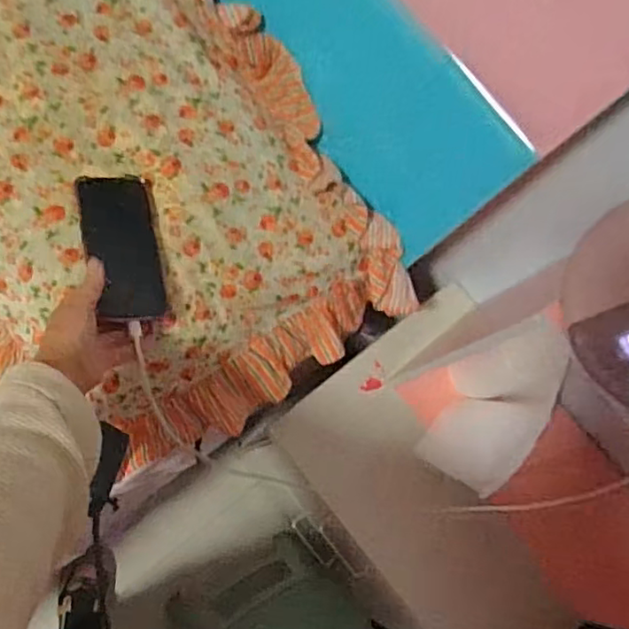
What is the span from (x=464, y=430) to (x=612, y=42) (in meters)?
0.444

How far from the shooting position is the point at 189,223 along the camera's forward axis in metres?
0.656

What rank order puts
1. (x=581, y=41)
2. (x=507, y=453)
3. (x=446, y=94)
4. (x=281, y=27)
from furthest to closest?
(x=507, y=453) > (x=281, y=27) > (x=446, y=94) > (x=581, y=41)

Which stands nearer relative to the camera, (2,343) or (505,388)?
(2,343)

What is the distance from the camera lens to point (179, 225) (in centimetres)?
65.3

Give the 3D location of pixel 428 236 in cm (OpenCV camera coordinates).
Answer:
(11.3, -7.8, 72.4)

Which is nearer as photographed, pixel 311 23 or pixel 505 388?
pixel 311 23

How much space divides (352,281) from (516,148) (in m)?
0.227

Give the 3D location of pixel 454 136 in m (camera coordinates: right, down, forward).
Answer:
(0.124, -0.163, 0.660)

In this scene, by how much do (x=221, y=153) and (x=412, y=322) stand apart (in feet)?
1.316

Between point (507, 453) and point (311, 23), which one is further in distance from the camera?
point (507, 453)

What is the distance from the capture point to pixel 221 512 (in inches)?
48.73

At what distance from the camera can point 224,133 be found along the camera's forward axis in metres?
0.699

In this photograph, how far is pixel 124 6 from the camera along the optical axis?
0.714 m

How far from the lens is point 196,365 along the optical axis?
0.670 meters

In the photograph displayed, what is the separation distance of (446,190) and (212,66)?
299 millimetres

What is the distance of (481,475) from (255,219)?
428 millimetres

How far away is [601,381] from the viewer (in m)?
0.532

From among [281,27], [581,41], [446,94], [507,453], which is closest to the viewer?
[581,41]

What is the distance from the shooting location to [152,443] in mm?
682

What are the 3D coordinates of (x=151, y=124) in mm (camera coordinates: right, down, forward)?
(-181, -201, 670)

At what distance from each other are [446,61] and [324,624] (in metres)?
0.816

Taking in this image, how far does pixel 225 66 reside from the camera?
29.28 inches
